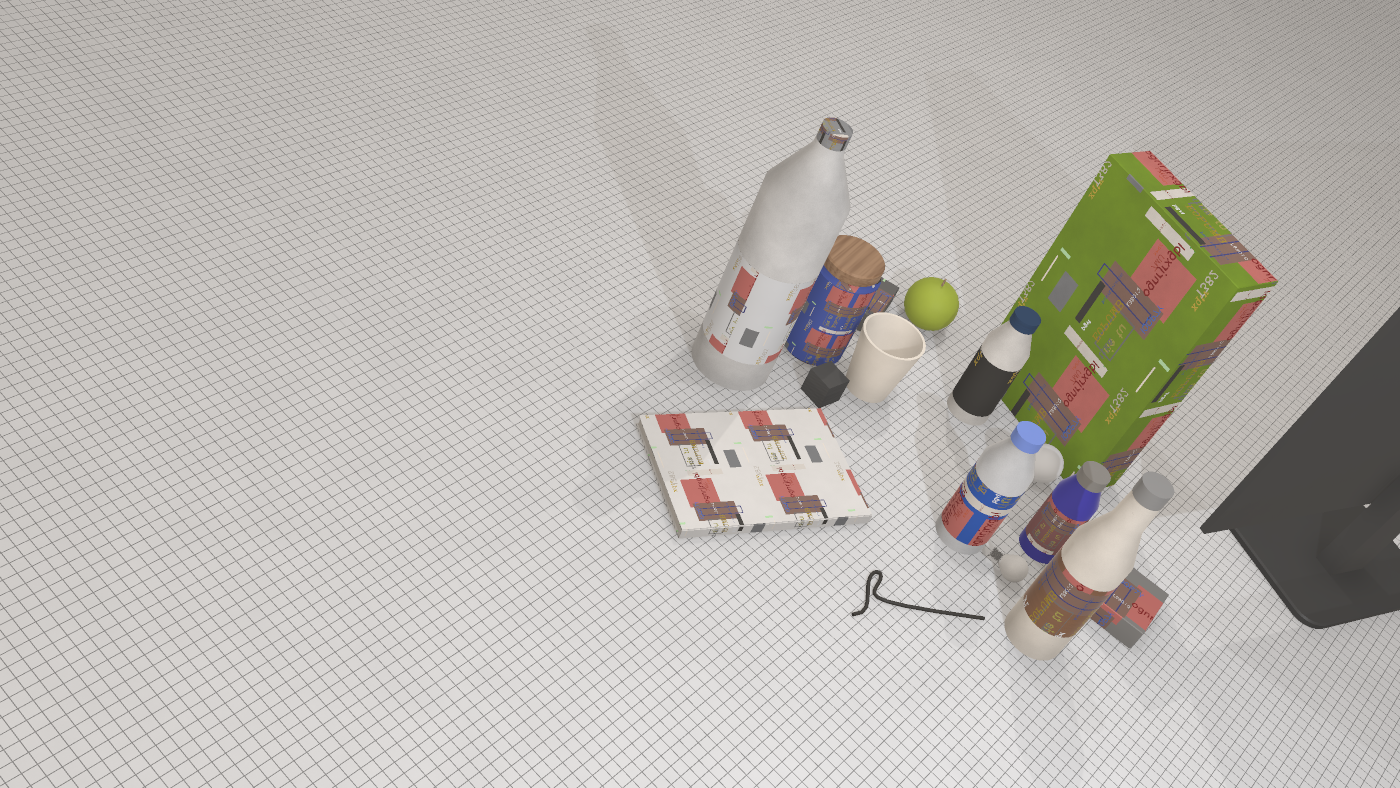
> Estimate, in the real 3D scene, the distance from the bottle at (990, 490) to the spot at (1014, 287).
Approximately 0.49 m.
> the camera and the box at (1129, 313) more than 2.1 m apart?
No.
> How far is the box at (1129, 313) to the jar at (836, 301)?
Approximately 0.30 m.
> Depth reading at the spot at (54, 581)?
Approximately 1.05 m.
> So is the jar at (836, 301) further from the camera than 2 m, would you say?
No.
